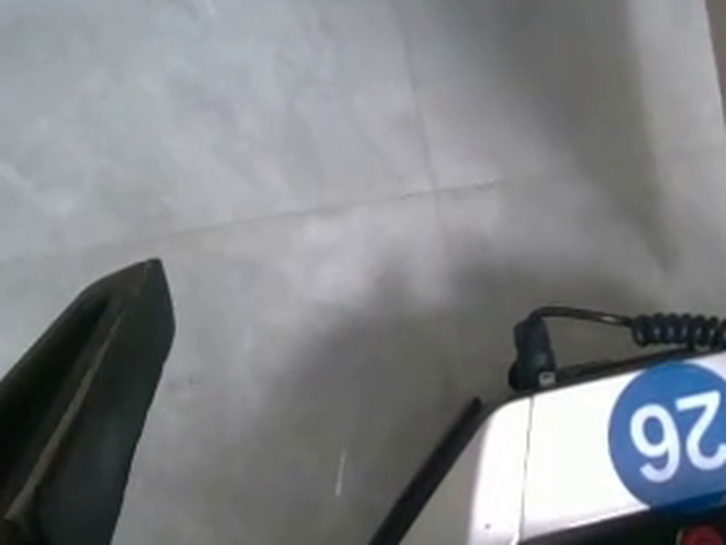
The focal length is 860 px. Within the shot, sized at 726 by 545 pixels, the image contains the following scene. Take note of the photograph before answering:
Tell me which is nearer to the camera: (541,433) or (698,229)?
(541,433)

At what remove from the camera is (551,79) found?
828 millimetres

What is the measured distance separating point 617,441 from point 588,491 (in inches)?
1.43

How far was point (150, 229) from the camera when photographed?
0.777 metres

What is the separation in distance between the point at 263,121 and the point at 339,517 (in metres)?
0.362

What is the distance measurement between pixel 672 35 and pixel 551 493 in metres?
0.531

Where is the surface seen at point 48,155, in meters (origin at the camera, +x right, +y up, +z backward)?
(-0.272, 0.100, -0.781)

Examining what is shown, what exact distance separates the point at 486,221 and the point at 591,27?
0.223 metres

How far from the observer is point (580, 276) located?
0.798 metres

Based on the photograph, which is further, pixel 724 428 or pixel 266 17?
pixel 266 17

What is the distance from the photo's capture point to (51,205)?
77.5 cm

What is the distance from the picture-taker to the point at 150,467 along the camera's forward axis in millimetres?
749

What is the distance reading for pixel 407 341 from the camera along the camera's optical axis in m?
0.777

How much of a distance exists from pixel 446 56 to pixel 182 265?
0.314 m

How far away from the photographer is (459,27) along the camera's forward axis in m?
0.827

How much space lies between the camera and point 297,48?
2.660 feet

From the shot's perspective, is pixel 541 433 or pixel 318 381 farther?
pixel 318 381

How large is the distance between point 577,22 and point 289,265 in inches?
14.49

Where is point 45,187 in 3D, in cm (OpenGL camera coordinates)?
(-27.4, 7.3, -77.7)

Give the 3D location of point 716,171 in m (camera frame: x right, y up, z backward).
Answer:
(0.349, 0.099, -0.827)

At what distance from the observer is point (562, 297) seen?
31.17 inches
